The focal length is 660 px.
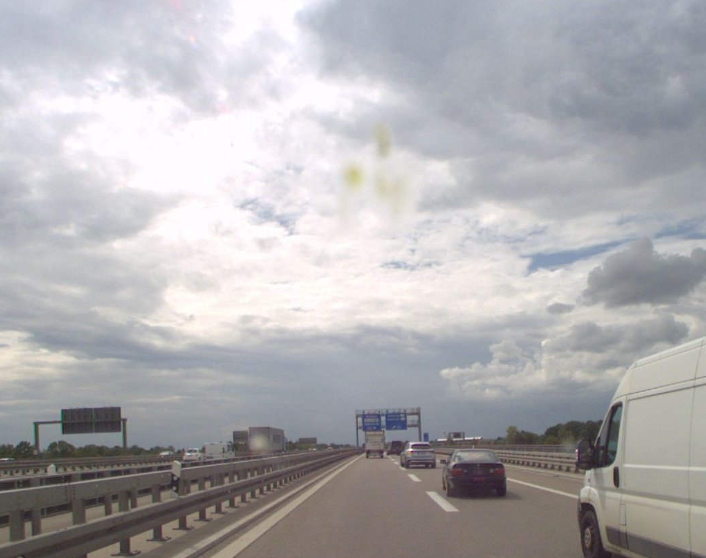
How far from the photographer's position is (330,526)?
1150cm

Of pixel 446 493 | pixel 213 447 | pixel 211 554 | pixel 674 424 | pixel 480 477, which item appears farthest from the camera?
pixel 213 447

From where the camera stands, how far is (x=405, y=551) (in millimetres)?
8521

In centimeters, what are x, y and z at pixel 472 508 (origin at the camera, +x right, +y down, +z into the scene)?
(270, 502, 1398)

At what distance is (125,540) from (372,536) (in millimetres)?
3829

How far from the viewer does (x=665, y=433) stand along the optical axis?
5784 millimetres

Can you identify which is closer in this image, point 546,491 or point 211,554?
point 211,554

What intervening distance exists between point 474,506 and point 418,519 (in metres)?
2.69

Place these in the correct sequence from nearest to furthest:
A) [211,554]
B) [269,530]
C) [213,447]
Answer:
[211,554] < [269,530] < [213,447]

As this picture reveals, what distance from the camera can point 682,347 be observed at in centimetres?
583

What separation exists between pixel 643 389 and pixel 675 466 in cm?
114

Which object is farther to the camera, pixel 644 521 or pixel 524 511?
pixel 524 511

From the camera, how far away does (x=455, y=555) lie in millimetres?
8181

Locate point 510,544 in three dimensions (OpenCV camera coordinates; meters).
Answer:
(2.30, 3.76, 8.93)

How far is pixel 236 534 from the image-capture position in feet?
34.5

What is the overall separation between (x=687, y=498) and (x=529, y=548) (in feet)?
12.6

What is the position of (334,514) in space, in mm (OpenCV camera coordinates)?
(-404, 4979, 13569)

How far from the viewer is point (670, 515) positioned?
5.48 m

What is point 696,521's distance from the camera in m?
5.04

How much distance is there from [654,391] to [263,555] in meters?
5.38

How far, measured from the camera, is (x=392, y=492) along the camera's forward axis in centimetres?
1936

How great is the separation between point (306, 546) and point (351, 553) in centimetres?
91

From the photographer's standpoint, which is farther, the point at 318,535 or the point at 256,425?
the point at 256,425
